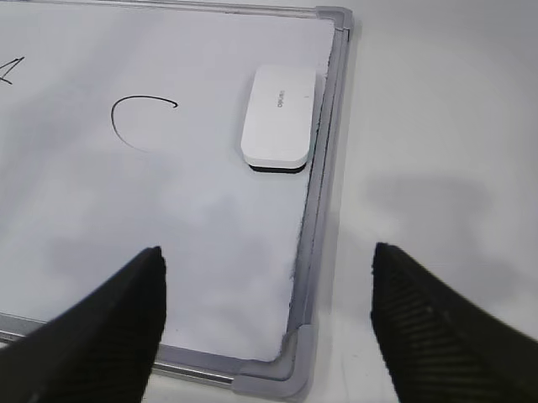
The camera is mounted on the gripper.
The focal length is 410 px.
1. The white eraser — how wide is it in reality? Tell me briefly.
I'd say 6.0cm.
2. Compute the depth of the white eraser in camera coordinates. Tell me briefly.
Maybe 36.7cm.
